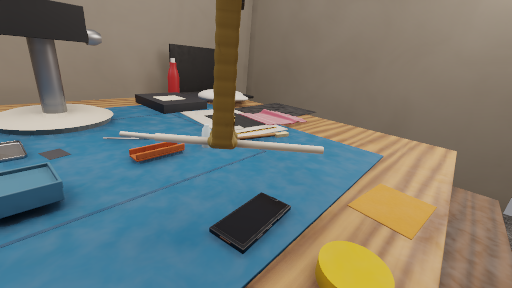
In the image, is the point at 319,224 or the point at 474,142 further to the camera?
the point at 474,142

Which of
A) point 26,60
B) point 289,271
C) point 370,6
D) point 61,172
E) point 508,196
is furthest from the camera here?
point 370,6

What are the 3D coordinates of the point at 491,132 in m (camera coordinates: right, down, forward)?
(1.236, -0.060, 1.227)

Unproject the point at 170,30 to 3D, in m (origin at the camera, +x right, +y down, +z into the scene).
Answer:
(-0.577, -0.765, 1.576)

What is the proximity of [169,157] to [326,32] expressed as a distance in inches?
59.81

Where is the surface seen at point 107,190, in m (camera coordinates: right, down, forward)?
(-0.306, 0.096, 0.481)

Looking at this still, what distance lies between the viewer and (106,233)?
1.220 ft

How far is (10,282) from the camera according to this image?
0.933ft

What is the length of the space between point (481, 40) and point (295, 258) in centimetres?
152.4

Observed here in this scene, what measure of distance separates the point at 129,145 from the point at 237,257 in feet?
1.749

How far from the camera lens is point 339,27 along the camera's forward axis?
5.294 feet

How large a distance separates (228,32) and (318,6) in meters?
1.713

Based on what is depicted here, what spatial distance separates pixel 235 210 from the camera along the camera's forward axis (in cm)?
44.1

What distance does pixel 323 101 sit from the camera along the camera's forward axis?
179.8cm

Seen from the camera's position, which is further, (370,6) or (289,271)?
(370,6)

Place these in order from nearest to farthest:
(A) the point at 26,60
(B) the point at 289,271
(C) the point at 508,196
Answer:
(B) the point at 289,271 < (A) the point at 26,60 < (C) the point at 508,196

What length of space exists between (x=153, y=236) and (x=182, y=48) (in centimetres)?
146.3

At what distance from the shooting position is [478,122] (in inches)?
49.29

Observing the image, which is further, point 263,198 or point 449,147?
point 449,147

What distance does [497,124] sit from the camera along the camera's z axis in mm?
1207

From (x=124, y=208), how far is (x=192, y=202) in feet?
0.399

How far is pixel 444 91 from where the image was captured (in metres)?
1.318

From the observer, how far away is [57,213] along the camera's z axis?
1.327ft
